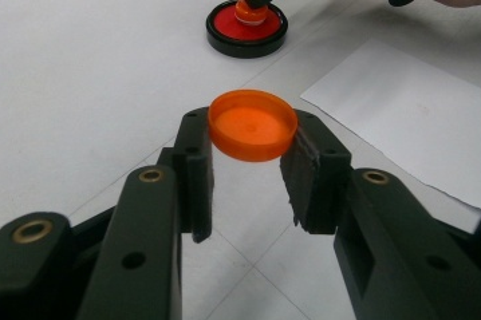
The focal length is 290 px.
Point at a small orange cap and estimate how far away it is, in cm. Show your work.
Pixel: (252, 125)
Opposite edges: (209, 125), (298, 125)
Apparent size = 298 - 209 = 89 px
Real size ≈ 3.1 cm
Depth = focal length * real size / apparent size = 290 * 3.1 / 89 = 10.1 cm
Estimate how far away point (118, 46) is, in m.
0.247
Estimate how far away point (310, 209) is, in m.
0.088
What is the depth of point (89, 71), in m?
0.229
